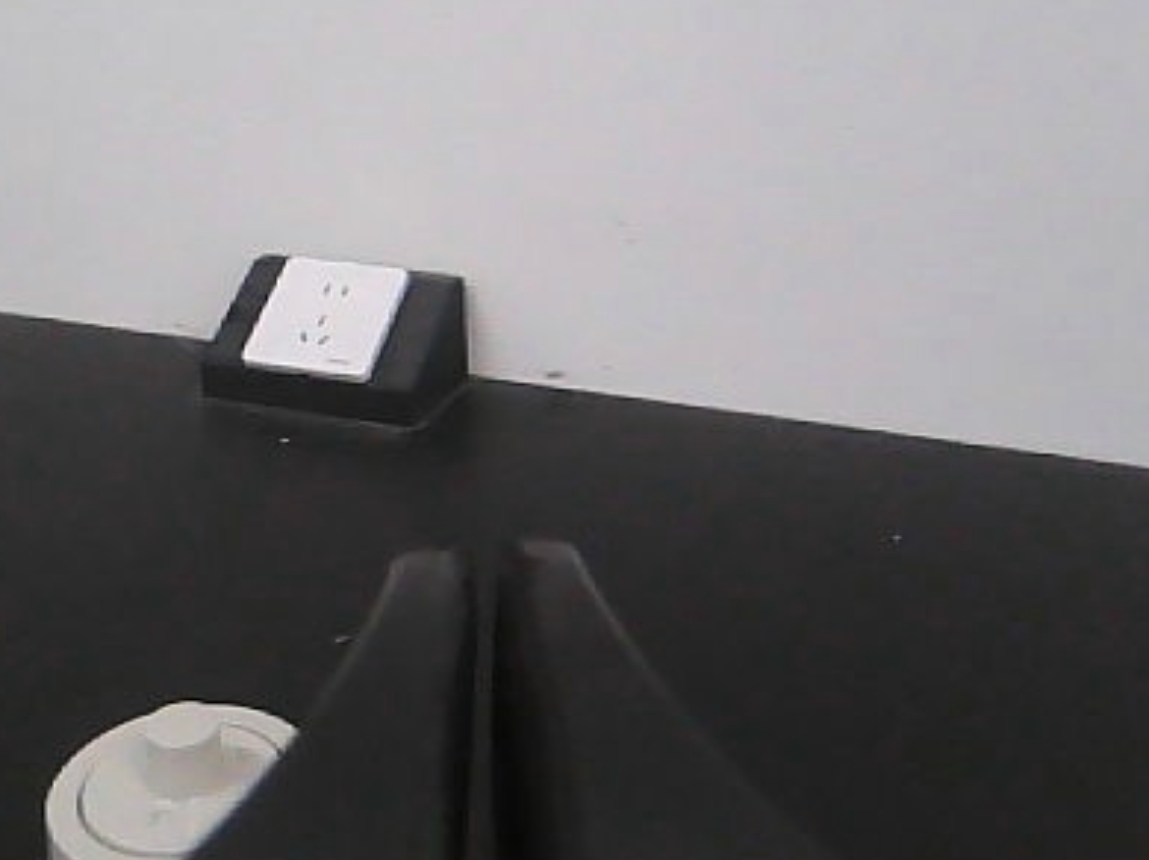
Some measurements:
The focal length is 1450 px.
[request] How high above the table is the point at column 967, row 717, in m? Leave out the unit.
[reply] 0.000
